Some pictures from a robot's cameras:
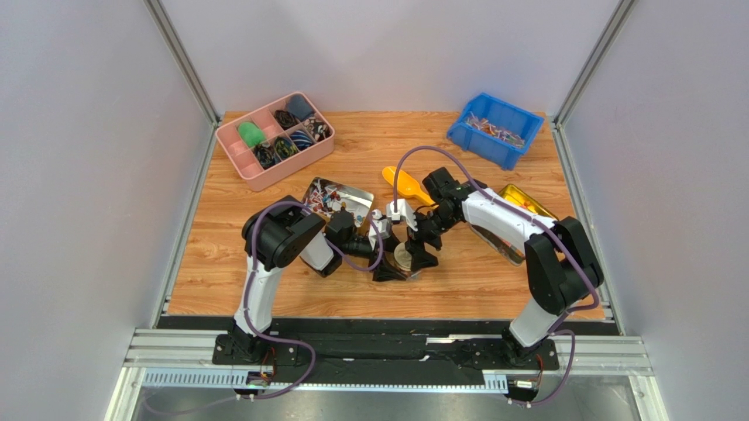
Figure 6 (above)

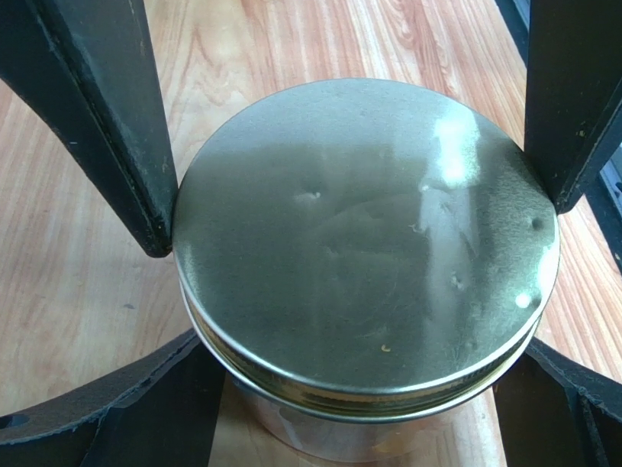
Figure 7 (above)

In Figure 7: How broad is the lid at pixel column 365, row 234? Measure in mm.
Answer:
81 millimeters
